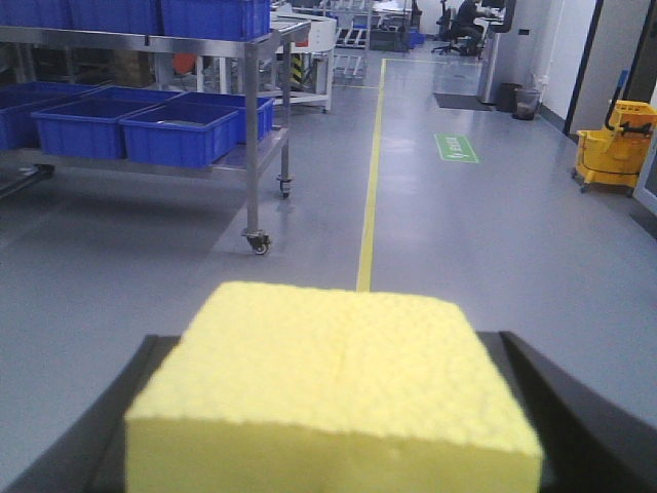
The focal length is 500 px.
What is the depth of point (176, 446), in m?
0.070
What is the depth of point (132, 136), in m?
1.947
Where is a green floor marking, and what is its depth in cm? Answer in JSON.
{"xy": [454, 148], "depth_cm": 373.6}
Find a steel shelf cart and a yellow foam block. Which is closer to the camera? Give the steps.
Steel shelf cart: at (250, 154), depth ≈ 198.3 cm
Yellow foam block: at (335, 384), depth ≈ 7.9 cm
Depths: 7.9 < 198.3
Closer to the camera: yellow foam block
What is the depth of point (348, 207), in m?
2.679
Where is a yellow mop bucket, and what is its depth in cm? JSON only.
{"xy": [614, 143], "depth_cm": 284.0}
